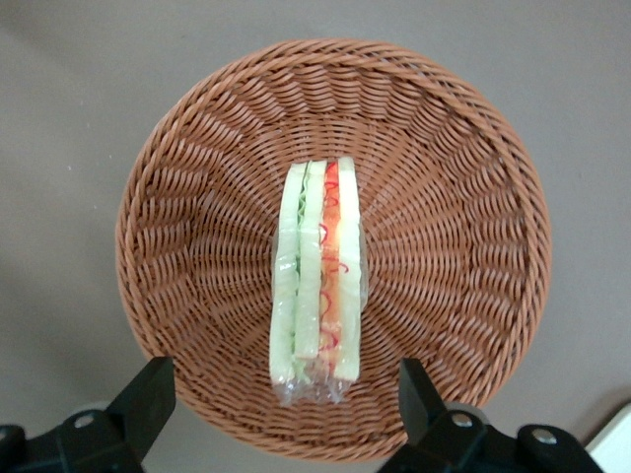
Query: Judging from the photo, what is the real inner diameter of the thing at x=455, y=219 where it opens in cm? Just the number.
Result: 27
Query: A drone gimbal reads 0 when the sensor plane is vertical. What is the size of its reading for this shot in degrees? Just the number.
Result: 81
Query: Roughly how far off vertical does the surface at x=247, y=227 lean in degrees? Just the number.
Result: 86
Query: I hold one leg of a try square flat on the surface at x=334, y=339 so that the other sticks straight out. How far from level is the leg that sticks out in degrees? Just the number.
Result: 57
